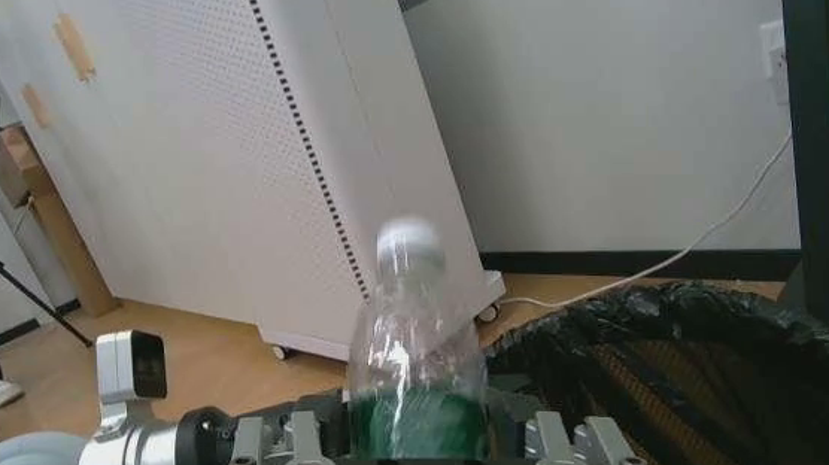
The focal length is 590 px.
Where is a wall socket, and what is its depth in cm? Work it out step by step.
Pixel: (771, 32)
Opposite edges: (771, 23), (779, 103)
Apparent size = sqrt((779 - 771)^2 + (103 - 23)^2) = 80 px
Real size ≈ 11.9 cm
Depth = focal length * real size / apparent size = 590 * 11.9 / 80 = 87.8 cm
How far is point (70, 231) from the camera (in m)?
2.645
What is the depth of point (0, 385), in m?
2.052
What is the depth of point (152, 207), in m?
1.728
